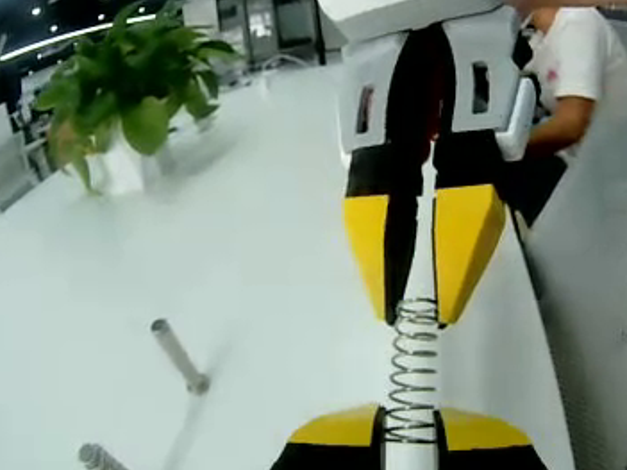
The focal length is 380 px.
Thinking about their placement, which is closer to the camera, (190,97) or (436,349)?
(436,349)

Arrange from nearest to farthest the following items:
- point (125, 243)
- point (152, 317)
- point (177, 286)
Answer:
point (152, 317), point (177, 286), point (125, 243)

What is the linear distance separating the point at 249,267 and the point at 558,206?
0.28 meters

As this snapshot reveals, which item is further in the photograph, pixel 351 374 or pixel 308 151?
pixel 308 151

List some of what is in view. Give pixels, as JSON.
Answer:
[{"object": "spring", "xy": [413, 363]}]

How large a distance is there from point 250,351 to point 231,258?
12.7 cm

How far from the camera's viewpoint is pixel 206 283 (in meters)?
0.34

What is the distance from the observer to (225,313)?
0.30 metres

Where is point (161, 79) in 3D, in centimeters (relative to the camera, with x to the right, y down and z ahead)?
(-24.4, -23.3, 51.7)

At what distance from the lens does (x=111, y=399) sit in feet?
0.78

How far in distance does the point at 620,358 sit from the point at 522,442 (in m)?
0.15

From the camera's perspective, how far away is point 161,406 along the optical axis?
22.6 cm

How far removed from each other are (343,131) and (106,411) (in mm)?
250

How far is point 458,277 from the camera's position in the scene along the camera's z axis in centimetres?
11.9

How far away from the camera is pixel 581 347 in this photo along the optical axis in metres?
0.18

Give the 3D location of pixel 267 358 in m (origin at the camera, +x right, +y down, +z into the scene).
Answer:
(-0.034, 0.083, 0.249)

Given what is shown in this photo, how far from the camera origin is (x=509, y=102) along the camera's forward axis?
120mm

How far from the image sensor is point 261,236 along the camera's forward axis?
38.9cm
